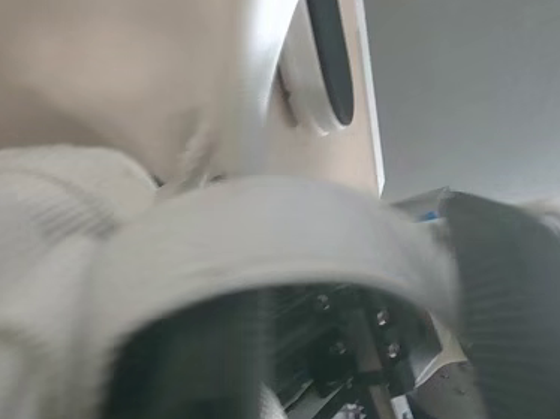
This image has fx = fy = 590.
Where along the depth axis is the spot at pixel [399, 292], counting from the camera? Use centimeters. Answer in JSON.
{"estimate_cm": 7.3}
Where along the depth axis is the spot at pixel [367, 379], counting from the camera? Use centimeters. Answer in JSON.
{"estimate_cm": 17.4}
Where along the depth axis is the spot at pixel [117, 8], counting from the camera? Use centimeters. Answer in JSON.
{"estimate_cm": 18.7}
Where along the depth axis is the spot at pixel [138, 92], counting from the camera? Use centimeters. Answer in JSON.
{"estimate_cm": 19.3}
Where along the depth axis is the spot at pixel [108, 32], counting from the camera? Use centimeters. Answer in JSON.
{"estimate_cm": 18.1}
